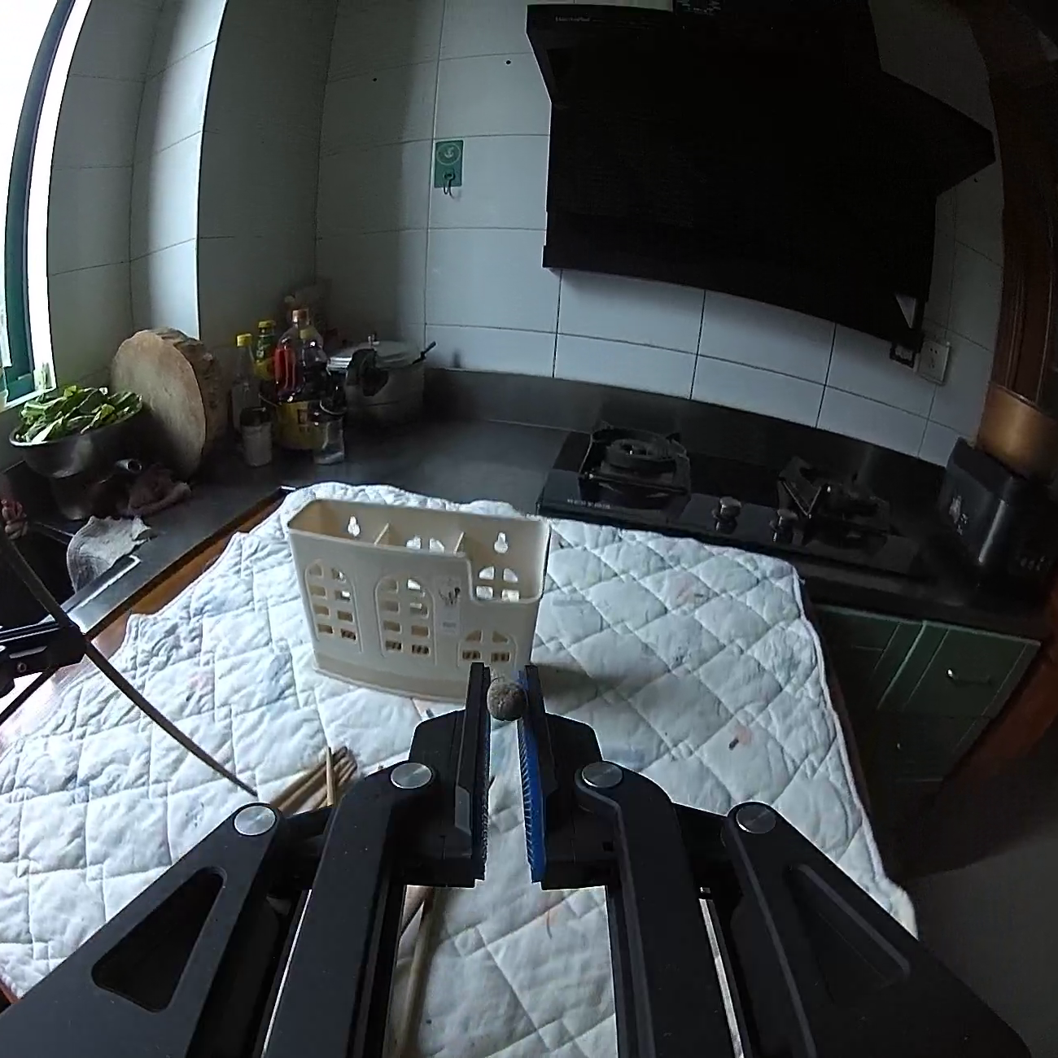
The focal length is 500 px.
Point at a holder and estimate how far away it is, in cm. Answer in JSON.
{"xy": [417, 603], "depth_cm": 35.7}
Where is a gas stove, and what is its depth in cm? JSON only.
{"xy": [702, 489], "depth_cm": 90.5}
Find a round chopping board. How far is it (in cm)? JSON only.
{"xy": [165, 400], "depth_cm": 73.5}
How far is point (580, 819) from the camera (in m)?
0.07
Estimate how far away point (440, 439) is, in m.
1.05
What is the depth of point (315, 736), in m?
0.36
